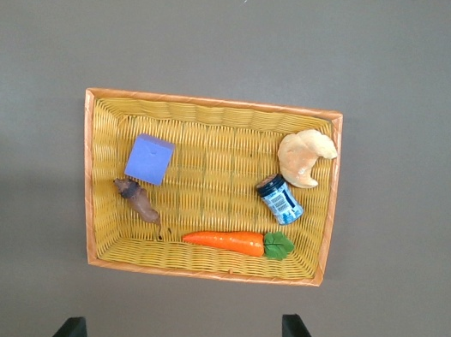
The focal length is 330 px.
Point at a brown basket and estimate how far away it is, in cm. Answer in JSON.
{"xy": [225, 140], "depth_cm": 56.6}
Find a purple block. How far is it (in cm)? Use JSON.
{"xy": [151, 151], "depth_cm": 50.2}
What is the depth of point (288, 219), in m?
0.544
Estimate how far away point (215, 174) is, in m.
0.576
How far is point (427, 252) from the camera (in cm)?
60.0
